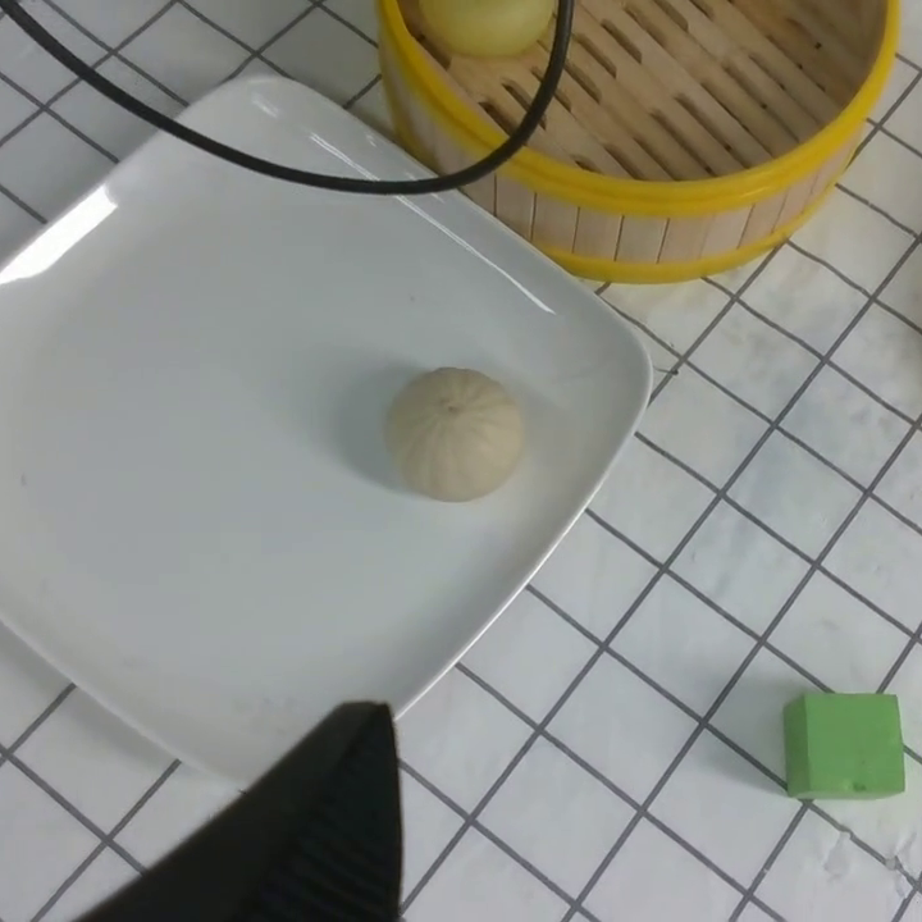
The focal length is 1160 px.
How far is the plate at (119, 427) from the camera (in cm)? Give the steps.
Real size ≈ 24.1 cm
Opposite edges: (43, 655), (453, 194)
Size in pixels = sqrt((453 - 43)^2 + (655 - 194)^2) = 617 px
Depth = focal length * real size / size in pixels = 1160 * 24.1 / 617 = 45.3 cm
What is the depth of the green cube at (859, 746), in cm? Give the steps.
Real size ≈ 4.1 cm
Opposite edges: (785, 746), (902, 746)
Size in pixels = 902 - 785 = 117 px
Depth = focal length * real size / size in pixels = 1160 * 4.1 / 117 = 40.6 cm
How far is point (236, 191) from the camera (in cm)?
50.0
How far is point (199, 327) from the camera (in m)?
0.477
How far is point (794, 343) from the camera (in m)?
0.505
